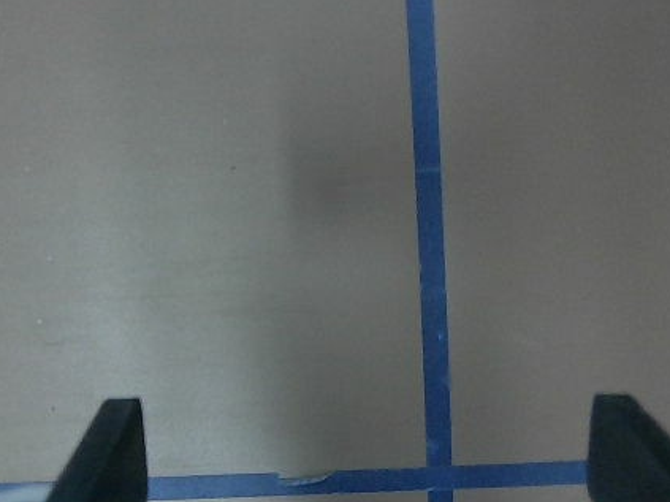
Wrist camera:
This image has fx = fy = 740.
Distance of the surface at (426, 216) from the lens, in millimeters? The camera is 278 millimeters from the surface at (426, 216).
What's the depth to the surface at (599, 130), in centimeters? That's 27.2 centimeters.
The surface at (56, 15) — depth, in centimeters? 26.8 centimeters, roughly.
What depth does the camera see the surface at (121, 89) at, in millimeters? I'd estimate 272 millimeters.
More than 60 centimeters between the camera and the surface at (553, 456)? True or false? false
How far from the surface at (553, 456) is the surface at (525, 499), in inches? About 0.8 inches.
